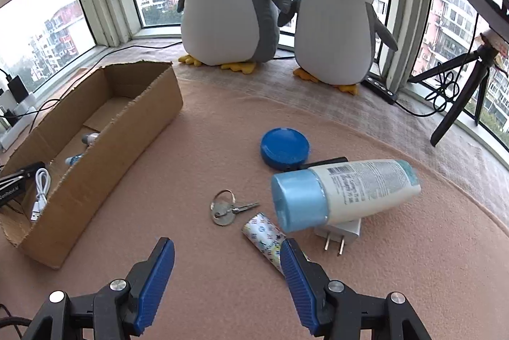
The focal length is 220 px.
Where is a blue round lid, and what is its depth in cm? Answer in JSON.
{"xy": [284, 148], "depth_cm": 21.2}
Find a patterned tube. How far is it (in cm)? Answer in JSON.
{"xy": [265, 238], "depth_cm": 16.7}
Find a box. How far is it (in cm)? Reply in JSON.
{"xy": [99, 151], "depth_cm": 17.8}
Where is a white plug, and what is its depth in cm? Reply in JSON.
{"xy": [340, 231], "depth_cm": 15.3}
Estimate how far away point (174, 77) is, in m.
0.236
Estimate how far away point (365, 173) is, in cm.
14.3
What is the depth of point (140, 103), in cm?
20.1
